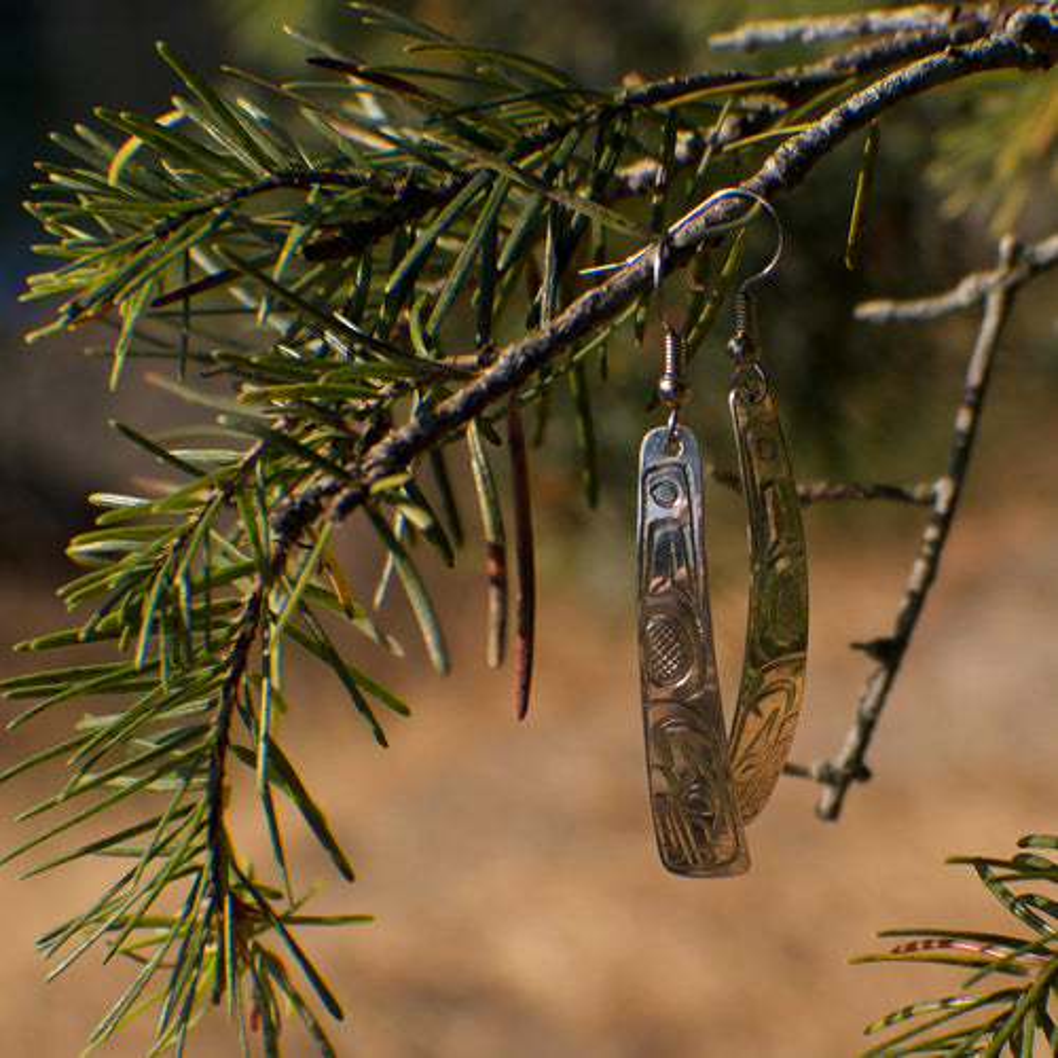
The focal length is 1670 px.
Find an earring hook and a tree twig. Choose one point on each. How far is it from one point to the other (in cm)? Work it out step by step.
Earring hook: at (756, 202), depth ≈ 14.1 cm
Tree twig: at (678, 252), depth ≈ 14.2 cm
Gap in the image plane ≈ 0.8 cm
Depth gap = 14.2 - 14.1 = 0.1 cm
Total distance = √(gap in the image plane² + depth gap²) = √(0.8² + 0.1²) = 0.8 cm
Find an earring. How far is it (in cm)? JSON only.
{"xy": [682, 614], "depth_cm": 15.4}
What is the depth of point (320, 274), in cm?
16.5
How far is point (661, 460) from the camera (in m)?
0.158
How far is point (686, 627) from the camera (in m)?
0.154
